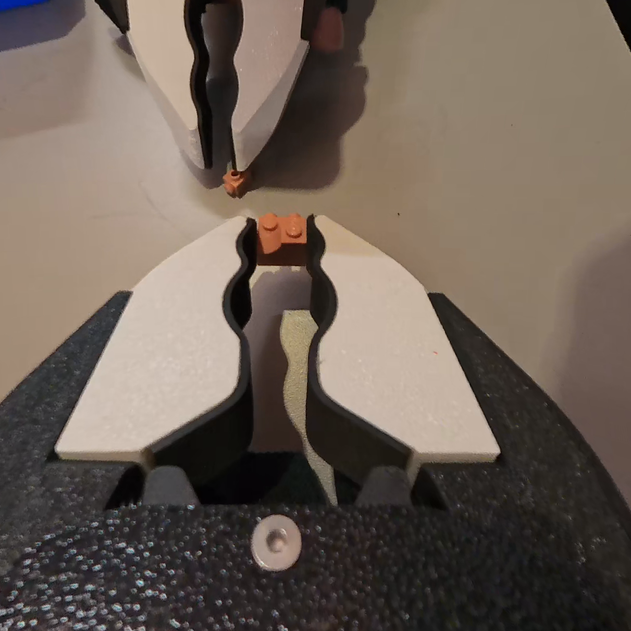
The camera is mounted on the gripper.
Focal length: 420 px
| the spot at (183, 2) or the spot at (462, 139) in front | The spot at (183, 2) |
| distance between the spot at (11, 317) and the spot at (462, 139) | 21 centimetres |
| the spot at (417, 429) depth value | 7 centimetres |
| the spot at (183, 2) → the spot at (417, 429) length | 15 centimetres |
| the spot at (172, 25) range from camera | 13 centimetres |
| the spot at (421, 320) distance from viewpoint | 9 centimetres |
